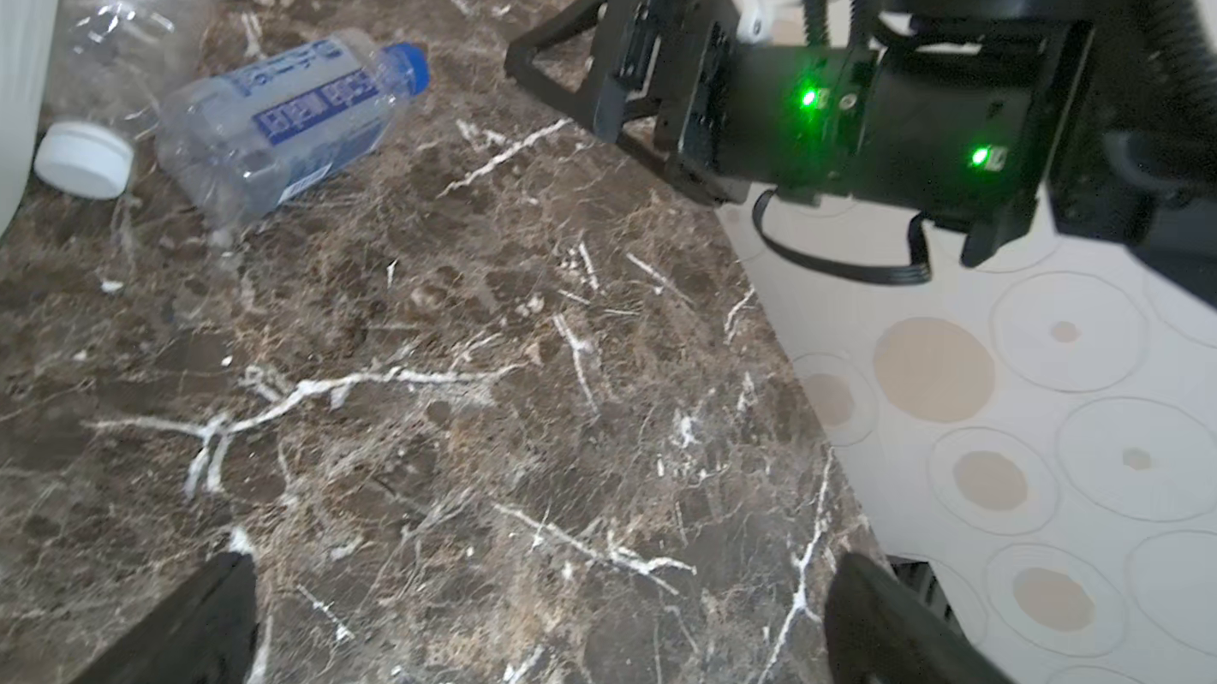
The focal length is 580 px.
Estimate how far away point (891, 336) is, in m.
0.600
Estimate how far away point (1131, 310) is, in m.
0.476
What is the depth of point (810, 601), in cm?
47.1
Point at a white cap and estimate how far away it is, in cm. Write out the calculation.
Position in the image: (84, 163)
Endpoints: (74, 195), (95, 124)
Size in pixels = sqrt((95 - 74)^2 + (195 - 124)^2) = 74 px
True size ≈ 3.2 cm
Depth = focal length * true size / size in pixels = 580 * 3.2 / 74 = 25.1 cm
